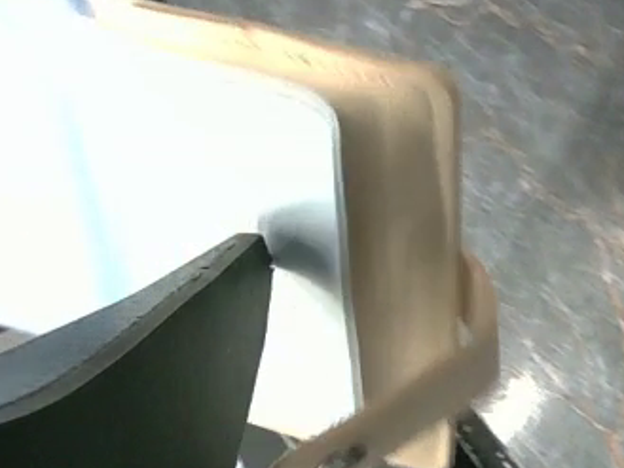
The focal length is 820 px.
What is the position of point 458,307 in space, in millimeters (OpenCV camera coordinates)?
(28, 14, 156)

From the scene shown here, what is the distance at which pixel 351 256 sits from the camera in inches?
5.66

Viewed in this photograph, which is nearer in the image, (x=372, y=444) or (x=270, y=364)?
(x=372, y=444)

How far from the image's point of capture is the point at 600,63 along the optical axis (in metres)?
0.264

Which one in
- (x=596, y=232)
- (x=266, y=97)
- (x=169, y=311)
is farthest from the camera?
(x=596, y=232)

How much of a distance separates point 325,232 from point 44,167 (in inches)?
2.60

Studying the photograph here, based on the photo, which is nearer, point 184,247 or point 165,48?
point 165,48

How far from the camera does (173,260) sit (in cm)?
17.3

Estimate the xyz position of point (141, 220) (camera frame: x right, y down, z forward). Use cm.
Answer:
(-3.2, -0.3, 17.2)

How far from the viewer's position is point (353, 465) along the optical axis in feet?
0.494

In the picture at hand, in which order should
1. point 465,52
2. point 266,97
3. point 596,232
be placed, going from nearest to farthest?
1. point 266,97
2. point 596,232
3. point 465,52

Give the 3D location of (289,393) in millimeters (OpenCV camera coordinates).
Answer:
(-4, 32, 173)

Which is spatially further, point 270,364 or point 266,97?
point 270,364

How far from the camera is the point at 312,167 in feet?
0.449

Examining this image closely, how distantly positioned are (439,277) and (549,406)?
172 millimetres

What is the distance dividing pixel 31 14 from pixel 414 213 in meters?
0.076

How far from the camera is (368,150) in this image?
0.133m

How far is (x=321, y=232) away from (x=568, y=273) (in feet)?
0.552

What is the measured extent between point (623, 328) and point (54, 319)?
0.175 meters

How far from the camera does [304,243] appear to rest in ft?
0.485

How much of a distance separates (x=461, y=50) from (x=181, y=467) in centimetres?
23.5

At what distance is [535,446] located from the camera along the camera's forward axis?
12.07 inches

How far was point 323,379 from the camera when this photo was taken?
16.4 cm
